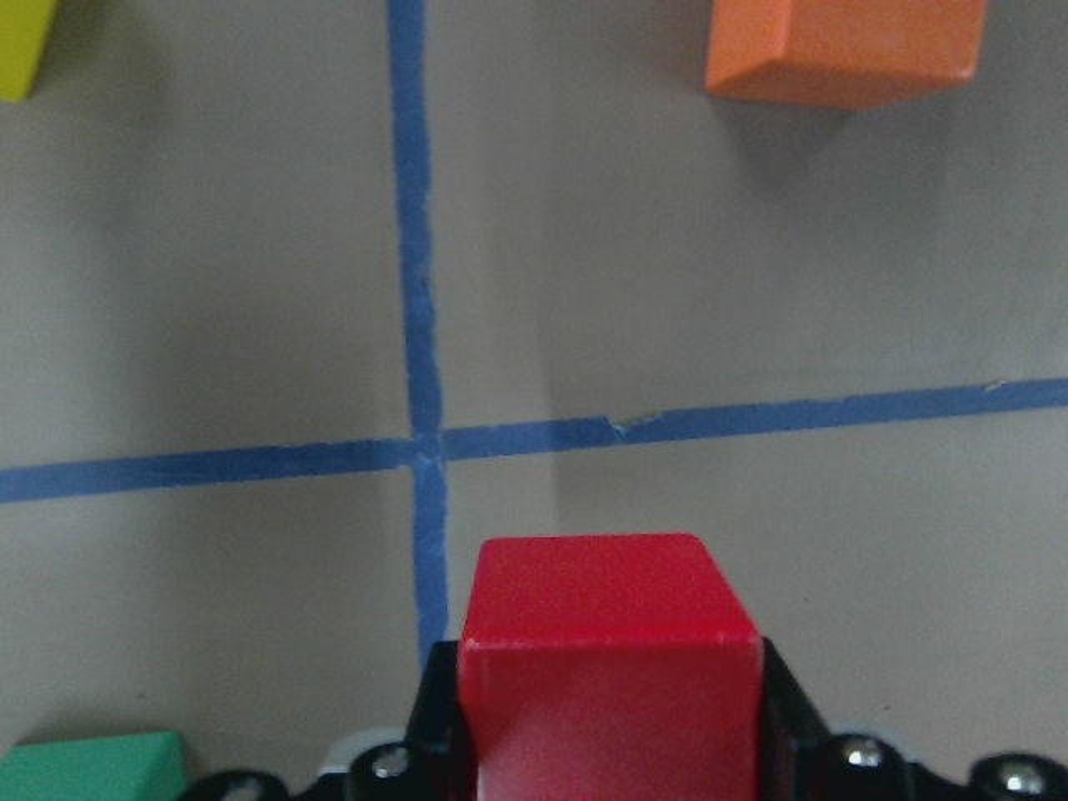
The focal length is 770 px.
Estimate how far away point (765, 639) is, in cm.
15.3
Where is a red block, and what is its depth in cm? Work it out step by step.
Location: (613, 654)
Edges: (459, 667), (761, 667)
Span in pixels = 761 - 459 = 302 px
Actual span ≈ 5.3 cm
Distance = focal length * actual span / span in pixels = 770 * 5.3 / 302 = 13.5 cm
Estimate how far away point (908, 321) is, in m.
0.238
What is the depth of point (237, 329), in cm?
21.3
